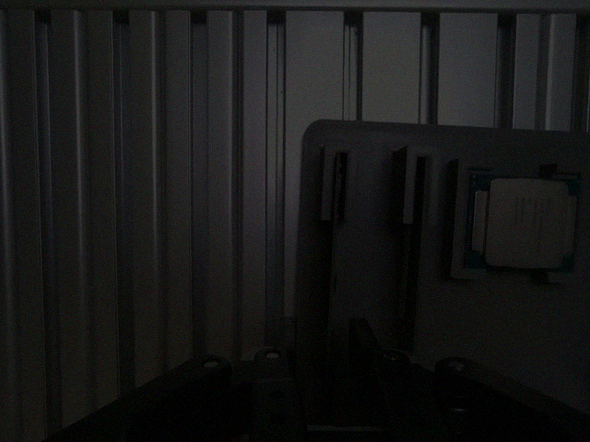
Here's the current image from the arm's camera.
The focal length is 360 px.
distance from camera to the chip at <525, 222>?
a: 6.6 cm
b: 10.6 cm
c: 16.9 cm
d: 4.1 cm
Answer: c: 16.9 cm
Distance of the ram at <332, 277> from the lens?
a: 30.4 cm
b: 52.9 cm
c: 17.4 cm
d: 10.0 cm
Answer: c: 17.4 cm
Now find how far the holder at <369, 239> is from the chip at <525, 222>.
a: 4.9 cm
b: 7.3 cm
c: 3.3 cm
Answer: b: 7.3 cm
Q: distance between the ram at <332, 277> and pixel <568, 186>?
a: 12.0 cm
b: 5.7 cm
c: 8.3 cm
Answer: a: 12.0 cm
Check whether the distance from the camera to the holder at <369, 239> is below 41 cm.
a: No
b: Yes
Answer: b: Yes
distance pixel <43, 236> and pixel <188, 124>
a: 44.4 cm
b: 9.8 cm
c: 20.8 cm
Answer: b: 9.8 cm
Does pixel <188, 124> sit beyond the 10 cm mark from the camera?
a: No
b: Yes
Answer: b: Yes
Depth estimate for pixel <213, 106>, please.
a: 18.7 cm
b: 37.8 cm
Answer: a: 18.7 cm
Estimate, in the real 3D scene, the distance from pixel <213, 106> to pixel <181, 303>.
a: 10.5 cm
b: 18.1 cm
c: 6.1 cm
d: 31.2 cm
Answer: a: 10.5 cm
